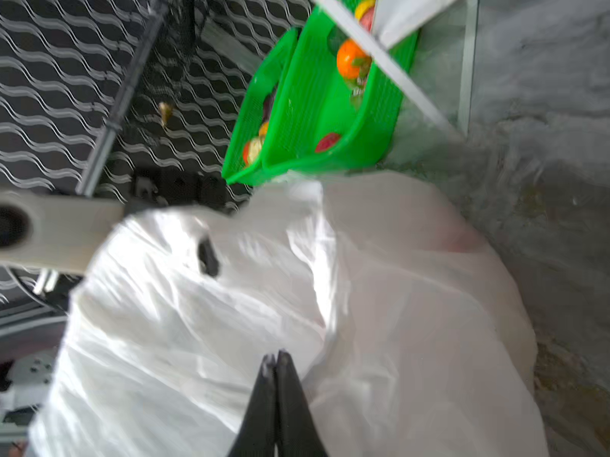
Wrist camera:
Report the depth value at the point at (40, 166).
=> About 0.503 metres.
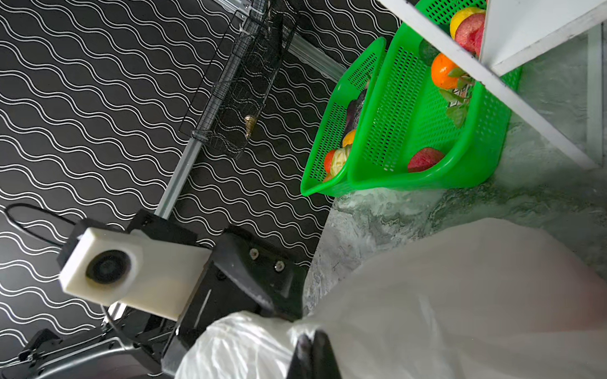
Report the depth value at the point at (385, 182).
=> About 0.400 metres.
